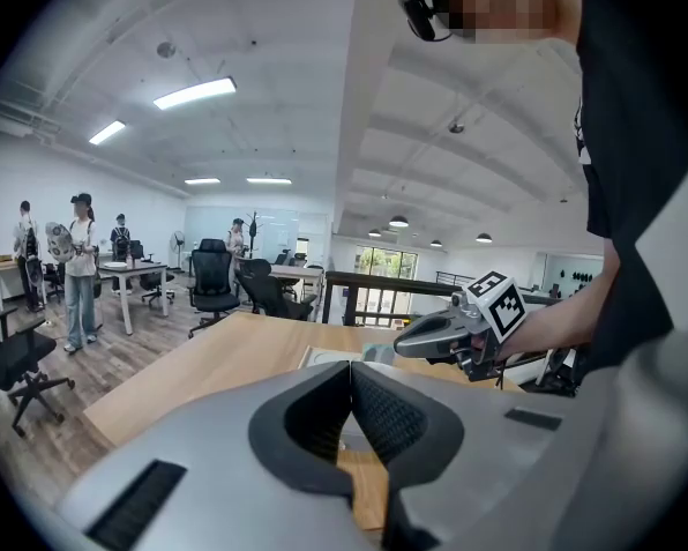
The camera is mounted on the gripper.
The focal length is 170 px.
Quick one: depth of point (x=402, y=343), in m? Answer: 0.23
Judge whether point (x=342, y=356) lies more than 0.7 m away from the camera. (Y/N) Answer: N
Which is nearer to us in this shot, point (x=486, y=158) or point (x=465, y=183)? Answer: point (x=486, y=158)
Is point (x=262, y=238) nearer the camera than point (x=343, y=188), or is it the reverse? Answer: point (x=343, y=188)
Estimate the distance from the camera to point (x=283, y=155). Use m. Answer: 4.14
If you stretched a string from point (x=402, y=343) straight to point (x=342, y=356), how long would it be, in m? Answer: 0.30
